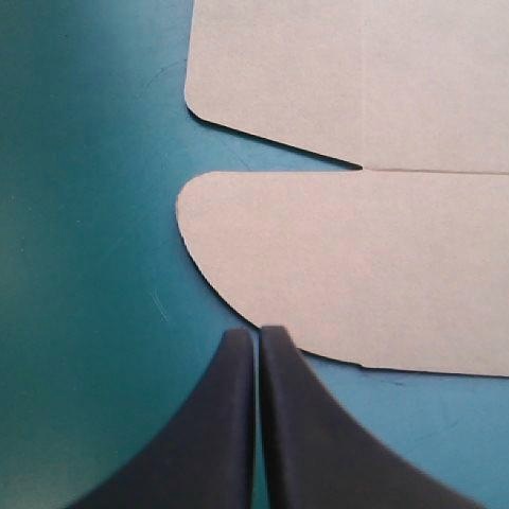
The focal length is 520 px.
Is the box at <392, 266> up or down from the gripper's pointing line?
down

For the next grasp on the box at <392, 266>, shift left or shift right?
right

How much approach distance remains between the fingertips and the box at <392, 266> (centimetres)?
12.4

